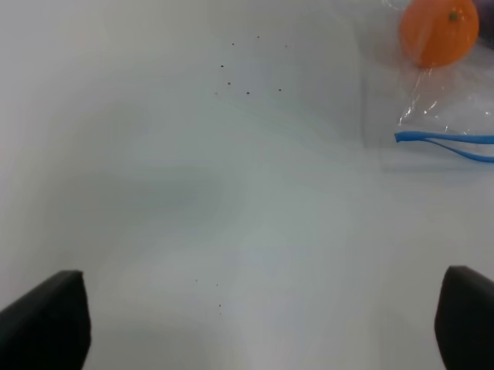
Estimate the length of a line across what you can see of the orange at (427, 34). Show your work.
Physical size ≈ 8.4 cm
Opposite edges: (399, 34), (478, 34)
Apparent size = 478 − 399 = 79 px
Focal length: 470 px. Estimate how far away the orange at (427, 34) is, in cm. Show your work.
Depth = focal length × physical size / apparent size = 470 × 8.4 / 79 = 50.0 cm
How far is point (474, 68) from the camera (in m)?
0.528
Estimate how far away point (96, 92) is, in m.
0.498
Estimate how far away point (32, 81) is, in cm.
50.4
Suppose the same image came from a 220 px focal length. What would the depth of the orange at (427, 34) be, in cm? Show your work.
Depth = focal length × physical size / apparent size = 220 × 8.4 / 79 = 23.4 cm
